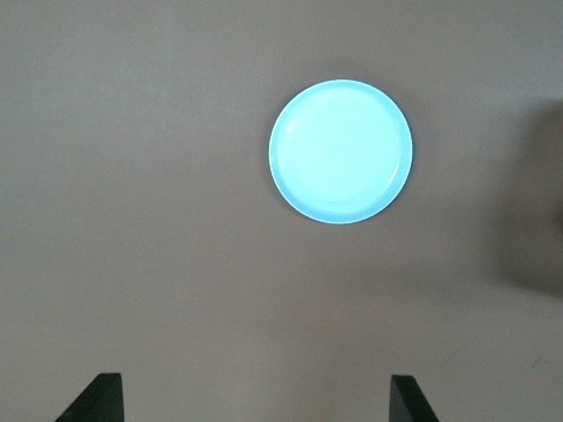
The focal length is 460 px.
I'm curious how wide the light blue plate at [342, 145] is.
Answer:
approximately 18.6 cm
